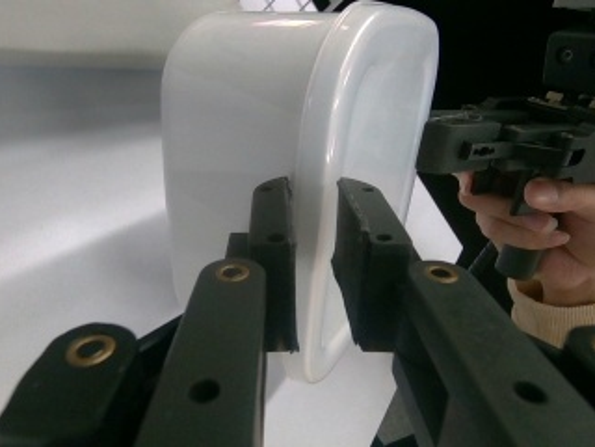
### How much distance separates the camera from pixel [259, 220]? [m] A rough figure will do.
0.09 meters

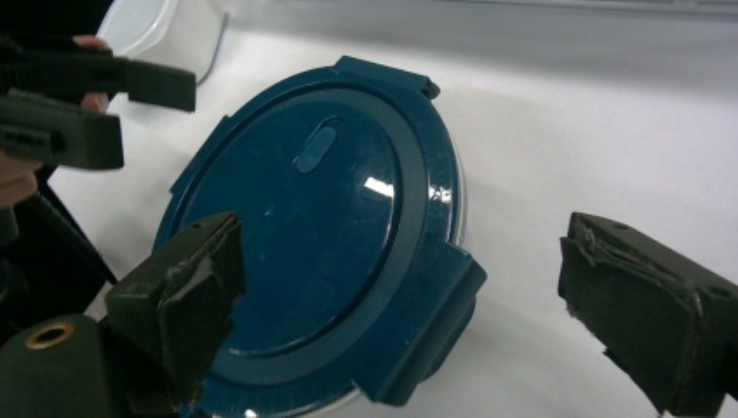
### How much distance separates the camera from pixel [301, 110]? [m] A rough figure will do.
0.17 meters

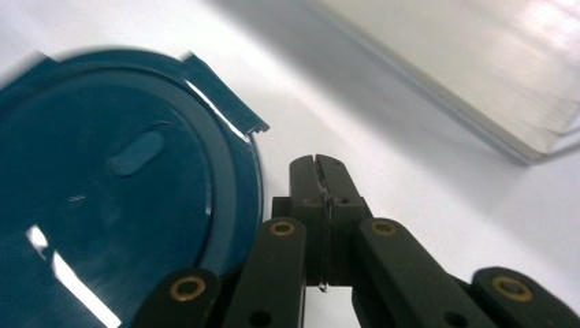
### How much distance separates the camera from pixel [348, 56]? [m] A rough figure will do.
0.22 meters

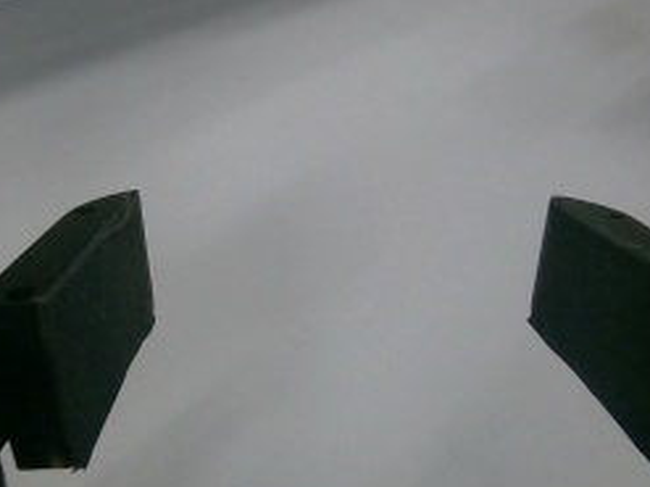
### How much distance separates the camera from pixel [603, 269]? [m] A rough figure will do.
0.09 meters

